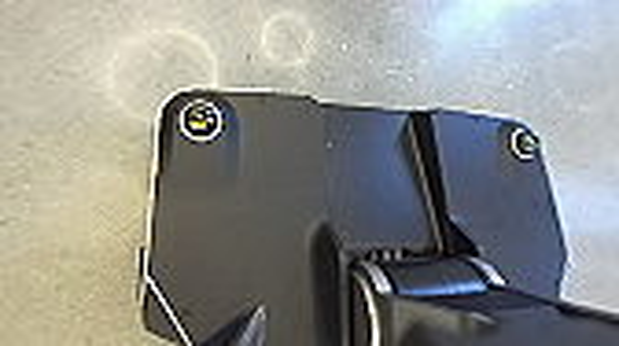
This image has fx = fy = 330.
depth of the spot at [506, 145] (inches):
23
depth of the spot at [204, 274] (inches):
16
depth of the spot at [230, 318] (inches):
16
